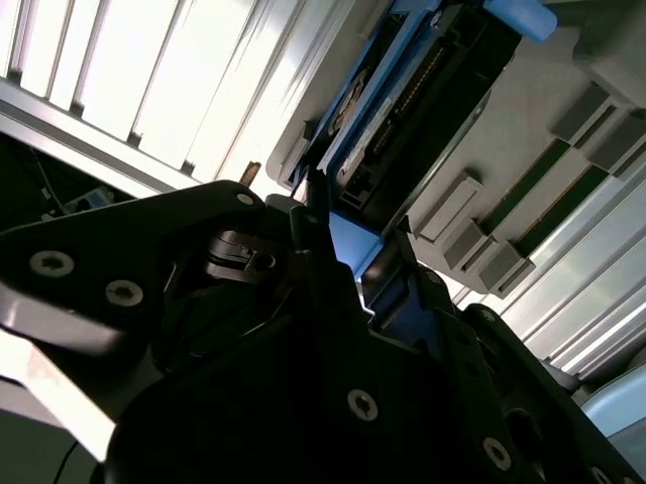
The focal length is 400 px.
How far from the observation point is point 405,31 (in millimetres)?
138

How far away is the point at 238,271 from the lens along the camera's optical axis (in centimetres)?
10.6

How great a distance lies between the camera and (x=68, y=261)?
0.223ft

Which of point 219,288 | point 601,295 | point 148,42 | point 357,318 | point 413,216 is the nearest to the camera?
point 357,318

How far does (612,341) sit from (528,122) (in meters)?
0.233

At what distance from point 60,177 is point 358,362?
1337 mm

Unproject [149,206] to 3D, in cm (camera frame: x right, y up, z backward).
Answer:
(-3.9, 0.8, -9.0)

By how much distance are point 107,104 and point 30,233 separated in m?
0.230

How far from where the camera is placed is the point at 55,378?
62 mm

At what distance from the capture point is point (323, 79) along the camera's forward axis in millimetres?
249

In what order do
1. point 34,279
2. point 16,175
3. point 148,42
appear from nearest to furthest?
point 34,279 < point 148,42 < point 16,175

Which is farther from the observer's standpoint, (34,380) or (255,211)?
(255,211)

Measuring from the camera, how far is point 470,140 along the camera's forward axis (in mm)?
262

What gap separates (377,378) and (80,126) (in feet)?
0.923

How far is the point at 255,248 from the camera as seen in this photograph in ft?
0.347

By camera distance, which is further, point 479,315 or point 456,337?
point 479,315

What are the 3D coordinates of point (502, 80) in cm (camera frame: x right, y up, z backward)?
(11.1, 9.9, -24.4)

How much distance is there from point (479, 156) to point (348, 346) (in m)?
0.230

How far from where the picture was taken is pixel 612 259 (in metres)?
0.315

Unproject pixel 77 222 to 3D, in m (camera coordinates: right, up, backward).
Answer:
(-0.047, 0.003, -0.076)

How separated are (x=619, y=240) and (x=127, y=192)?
375 mm

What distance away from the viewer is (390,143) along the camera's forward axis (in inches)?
5.15
